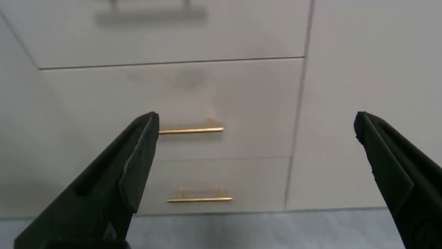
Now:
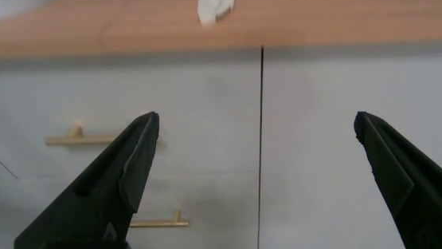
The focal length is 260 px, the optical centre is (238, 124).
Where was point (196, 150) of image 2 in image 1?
[237, 34]
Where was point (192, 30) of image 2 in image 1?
out of view
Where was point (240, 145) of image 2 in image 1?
[285, 27]
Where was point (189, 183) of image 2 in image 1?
[222, 89]
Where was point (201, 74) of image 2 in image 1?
out of view
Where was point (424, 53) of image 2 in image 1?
out of view
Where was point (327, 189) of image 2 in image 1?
[369, 103]
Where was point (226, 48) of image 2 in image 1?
out of view
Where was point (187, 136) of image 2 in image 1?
[230, 11]
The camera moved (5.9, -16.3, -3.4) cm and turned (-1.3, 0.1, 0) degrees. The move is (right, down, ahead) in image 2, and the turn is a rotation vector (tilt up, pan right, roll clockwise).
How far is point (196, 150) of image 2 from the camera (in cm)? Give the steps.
Match in image 1: (237, 34)
Lens distortion: small
Corrected for the turn = (237, 34) rotated by (1.3, -0.1, 0) degrees = (237, 27)
Disparity in y = 27 - 150 = -123 px
Pixels from centre = 27 - 124 = -97 px
Depth = (focal length * move down - pixels from centre * move ahead) / disparity = (260 * (-16.3) - (-97) * (-3.4)) / (-123) = (-4238 - 329.8) / (-123) = -4567.8 / (-123) = 37.1 cm
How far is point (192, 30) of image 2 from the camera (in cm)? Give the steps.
Match in image 1: out of view, so can't triangulate
Estimated depth ~ 24.2 cm
